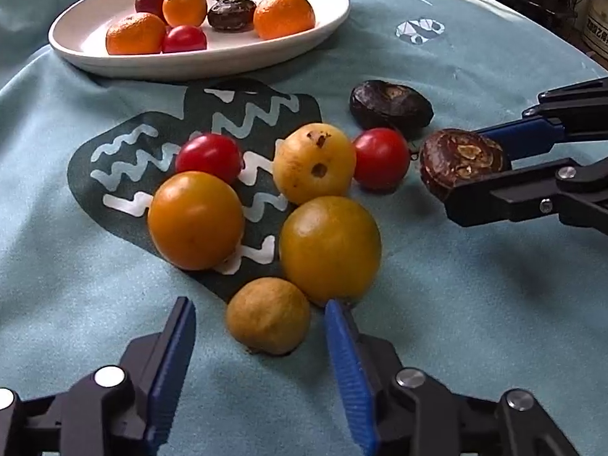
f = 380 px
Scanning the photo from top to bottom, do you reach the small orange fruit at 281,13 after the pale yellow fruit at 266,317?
no
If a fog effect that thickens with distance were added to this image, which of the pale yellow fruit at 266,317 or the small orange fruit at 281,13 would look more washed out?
the small orange fruit
